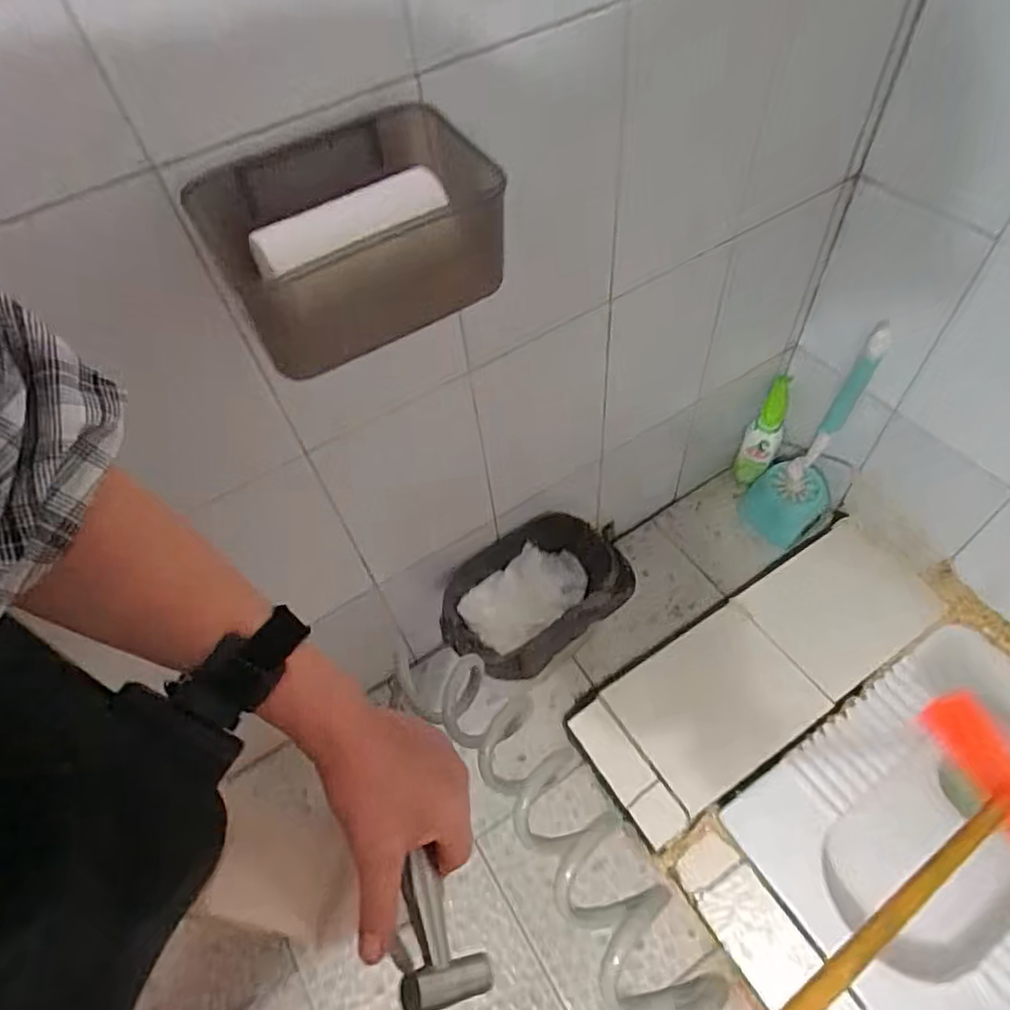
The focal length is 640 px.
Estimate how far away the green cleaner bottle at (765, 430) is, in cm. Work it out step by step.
Opposite edges: (790, 378), (740, 487)
Physical span ~ 22.7 cm
Span in the image = sqrt((790 - 740)**2 + (487 - 378)**2) = 120 px
Depth = focal length * physical span / span in the image = 640 * 22.7 / 120 = 121.1 cm
